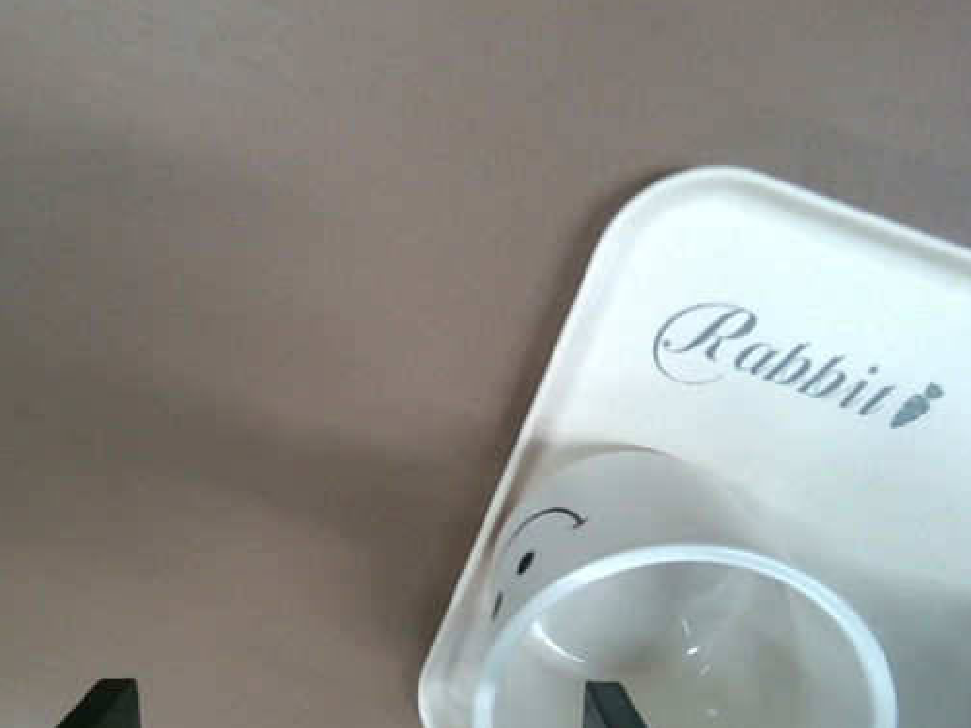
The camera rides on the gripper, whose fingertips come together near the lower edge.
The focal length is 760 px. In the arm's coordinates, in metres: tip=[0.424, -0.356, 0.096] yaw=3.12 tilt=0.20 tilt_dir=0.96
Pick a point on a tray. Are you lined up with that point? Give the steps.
Tray: at (766, 332)
Going straight down, the gripper lands at: (412, 538)
Error right in the picture ≈ 0.111 m
Error up in the picture ≈ 0.072 m
Picture right, in the arm's axes = (cos(yaw), sin(yaw)) = (cos(3.12), sin(3.12)) = (-1.000, 0.022)
Picture up, in the arm's axes = (-sin(yaw), cos(yaw)) = (-0.022, -1.000)
Move = error right × picture right + error up × picture up = 0.111 × (-1.000, 0.022) + 0.072 × (-0.022, -1.000) = (-0.113, -0.070) m
Goal = tip + move = (0.424, -0.356) + (-0.113, -0.070) = (0.311, -0.426) m
Distance to move = √((-0.113)² + (-0.070)²) = 0.133 m
Lined up (within 0.02 m)? 0.133 ≥ 0.02, so no
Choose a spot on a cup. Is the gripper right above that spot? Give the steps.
Cup: at (771, 690)
Going straight down, the gripper lands at: (412, 538)
Error right in the picture ≈ 0.110 m
Error up in the picture ≈ -0.027 m
Picture right, in the arm's axes = (cos(yaw), sin(yaw)) = (cos(3.12), sin(3.12)) = (-1.000, 0.022)
Picture up, in the arm's axes = (-sin(yaw), cos(yaw)) = (-0.022, -1.000)
Move = error right × picture right + error up × picture up = 0.110 × (-1.000, 0.022) + (-0.027) × (-0.022, -1.000) = (-0.109, 0.029) m
Goal = tip + move = (0.424, -0.356) + (-0.109, 0.029) = (0.315, -0.327) m
Distance to move = √((-0.109)² + 0.029²) = 0.113 m
Lined up (within 0.02 m)? 0.113 ≥ 0.02, so no
